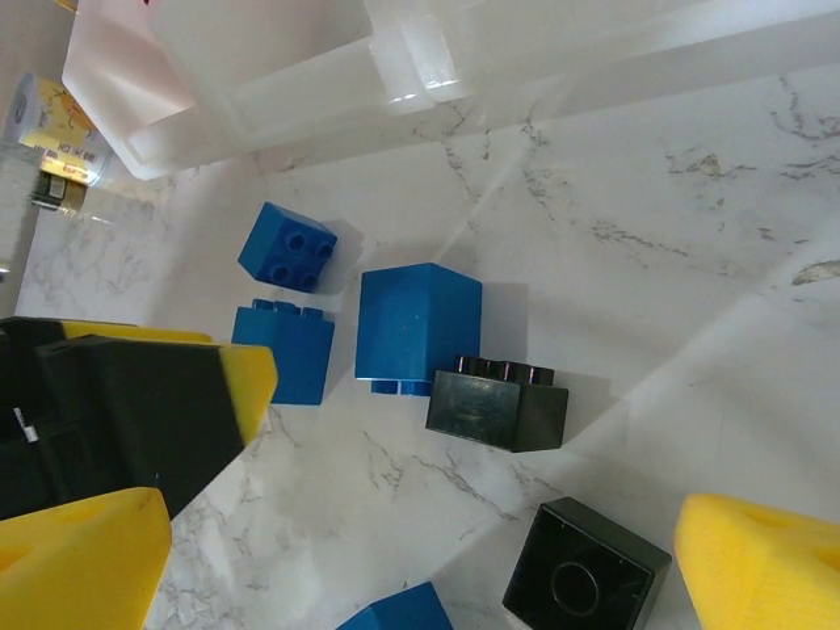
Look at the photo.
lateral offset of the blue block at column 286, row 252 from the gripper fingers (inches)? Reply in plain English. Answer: I need to move sideways to line up with the blue block at column 286, row 252, and the move is 2.4 in left.
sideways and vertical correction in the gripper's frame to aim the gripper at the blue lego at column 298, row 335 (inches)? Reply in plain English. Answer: The in-plane displacement from the gripper axis to the blue lego at column 298, row 335 amounts to 2.1 in left and 1.1 in down.
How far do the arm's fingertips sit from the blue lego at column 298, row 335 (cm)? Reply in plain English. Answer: The blue lego at column 298, row 335 is located 14.2 cm from the end effector's fingertips.
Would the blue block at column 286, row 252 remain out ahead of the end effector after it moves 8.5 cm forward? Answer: Yes
